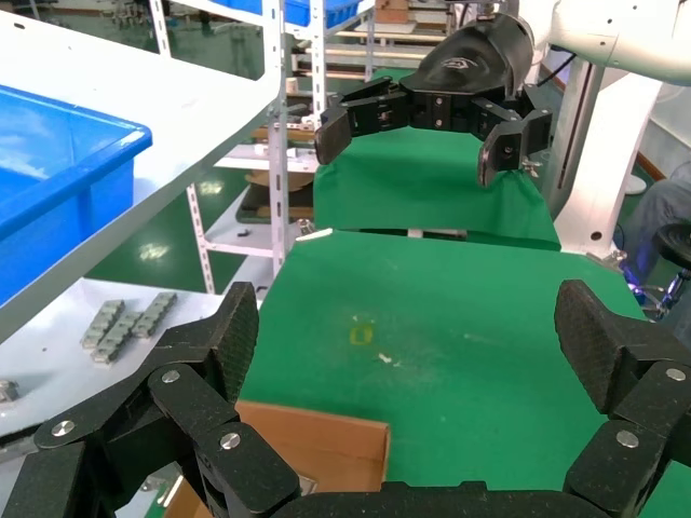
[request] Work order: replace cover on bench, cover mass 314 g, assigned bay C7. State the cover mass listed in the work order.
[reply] The cover mass listed is 314 g.
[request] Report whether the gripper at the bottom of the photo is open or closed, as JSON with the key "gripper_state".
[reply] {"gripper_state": "open"}
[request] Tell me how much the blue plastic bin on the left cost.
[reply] The photo doesn't show what the blue bin cost, so I can't tell.
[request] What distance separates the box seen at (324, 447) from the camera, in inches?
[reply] 19.9 in
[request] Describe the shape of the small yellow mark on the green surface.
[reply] It is a small, roughly square outline.
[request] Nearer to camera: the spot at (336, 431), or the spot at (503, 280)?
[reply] the spot at (336, 431)
